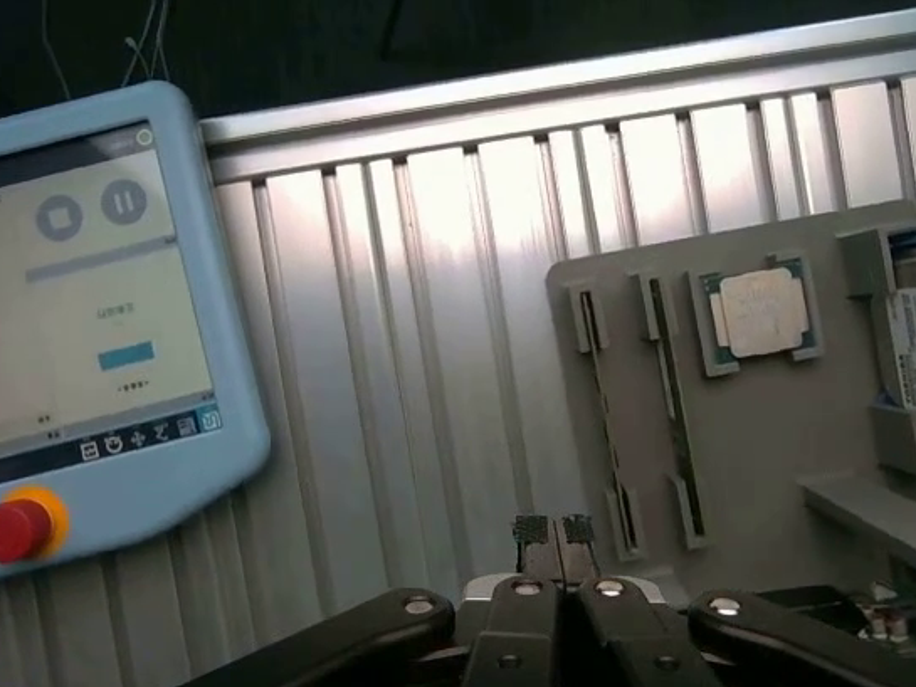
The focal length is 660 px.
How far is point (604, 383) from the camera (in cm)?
36.1
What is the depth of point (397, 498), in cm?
36.9
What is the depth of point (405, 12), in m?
1.19
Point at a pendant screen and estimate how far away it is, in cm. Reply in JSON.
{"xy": [76, 284], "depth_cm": 34.0}
